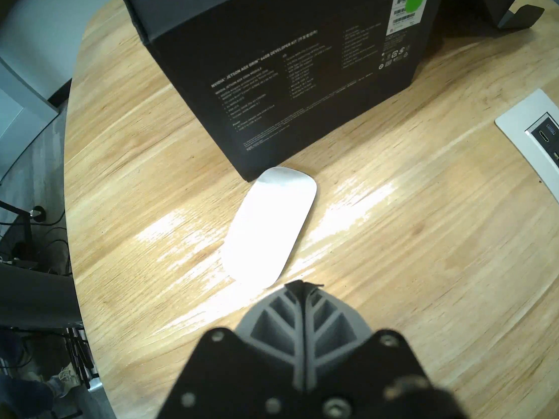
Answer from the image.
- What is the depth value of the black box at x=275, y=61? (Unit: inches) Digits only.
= 5.4
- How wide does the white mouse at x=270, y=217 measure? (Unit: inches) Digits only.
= 2.3
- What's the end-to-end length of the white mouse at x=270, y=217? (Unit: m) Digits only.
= 0.111
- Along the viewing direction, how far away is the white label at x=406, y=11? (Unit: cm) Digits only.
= 15.2
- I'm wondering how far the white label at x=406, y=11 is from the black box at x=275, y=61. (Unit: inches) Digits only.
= 4.4
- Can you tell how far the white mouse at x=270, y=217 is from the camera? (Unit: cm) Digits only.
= 20.9
